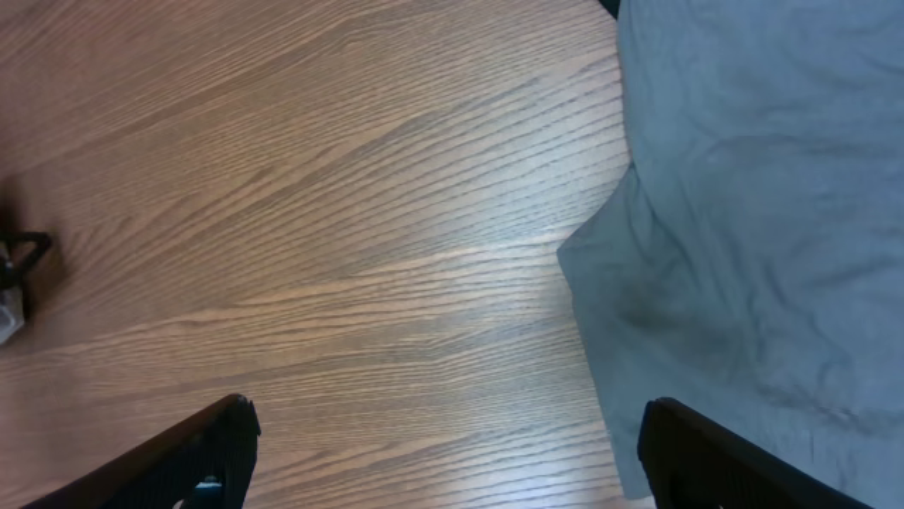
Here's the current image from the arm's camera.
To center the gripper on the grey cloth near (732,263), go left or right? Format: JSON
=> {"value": "right"}
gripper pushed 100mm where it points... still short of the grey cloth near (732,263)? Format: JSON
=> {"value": true}
